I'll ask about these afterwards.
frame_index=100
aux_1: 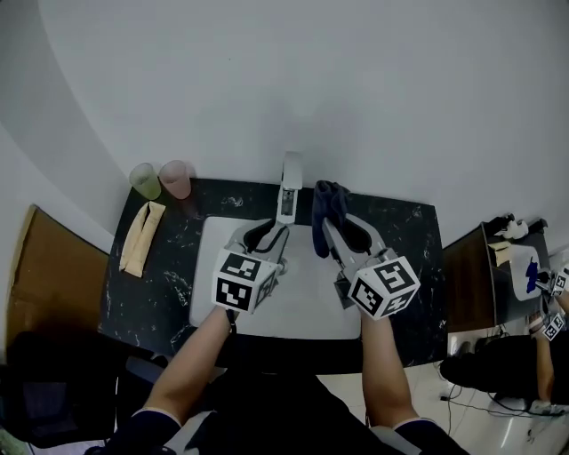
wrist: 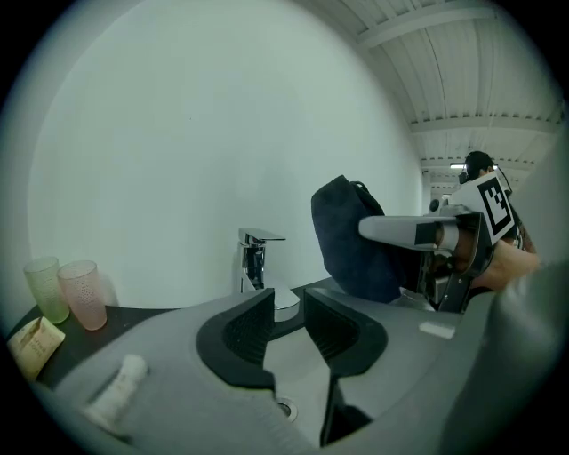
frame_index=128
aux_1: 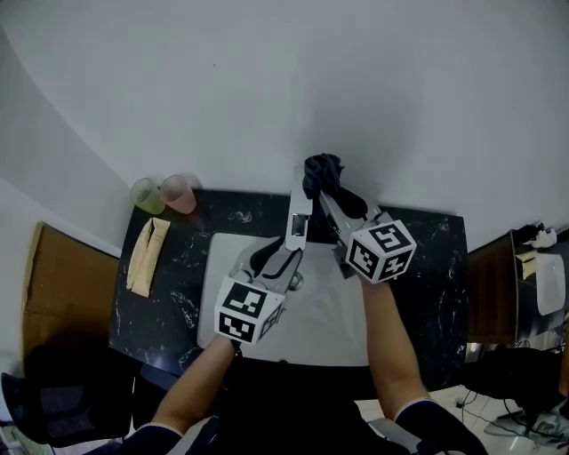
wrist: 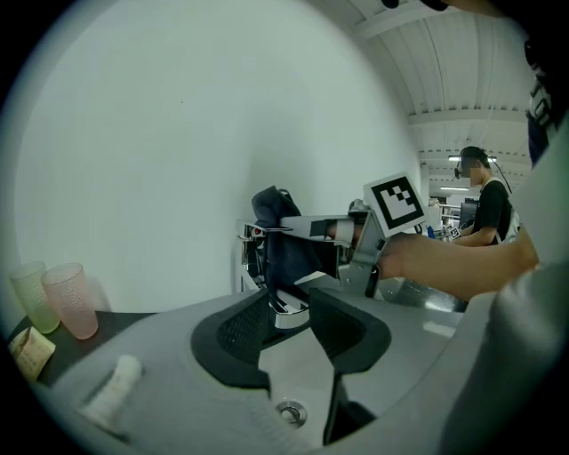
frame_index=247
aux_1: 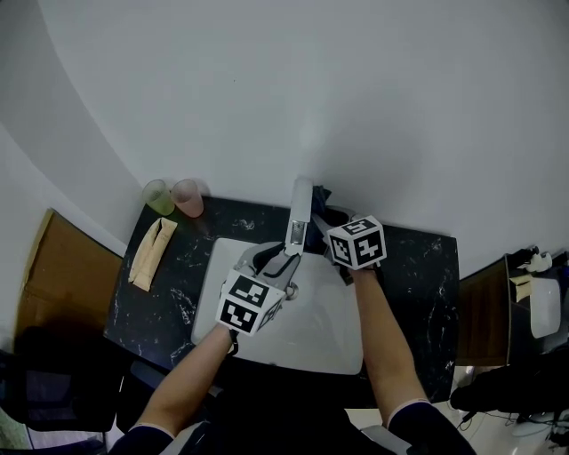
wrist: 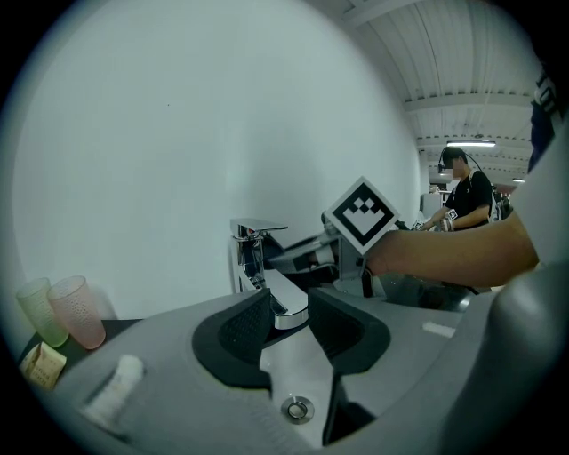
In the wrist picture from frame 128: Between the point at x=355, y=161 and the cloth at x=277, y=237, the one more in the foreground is the cloth at x=277, y=237.
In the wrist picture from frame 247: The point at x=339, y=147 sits 16 inches from the camera.
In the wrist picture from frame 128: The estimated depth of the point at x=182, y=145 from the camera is 7 inches.
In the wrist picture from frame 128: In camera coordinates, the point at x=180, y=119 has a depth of 6 inches.
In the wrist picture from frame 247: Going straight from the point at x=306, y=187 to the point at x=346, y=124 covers 14 inches.
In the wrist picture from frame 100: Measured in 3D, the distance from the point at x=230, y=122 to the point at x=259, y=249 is 11 inches.
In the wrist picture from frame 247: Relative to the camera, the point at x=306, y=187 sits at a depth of 13 inches.
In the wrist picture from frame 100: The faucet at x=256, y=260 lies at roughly 9 inches from the camera.
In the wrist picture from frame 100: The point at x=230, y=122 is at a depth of 9 inches.
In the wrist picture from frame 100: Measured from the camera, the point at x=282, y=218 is 13 inches away.
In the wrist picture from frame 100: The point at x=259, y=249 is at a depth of 9 inches.
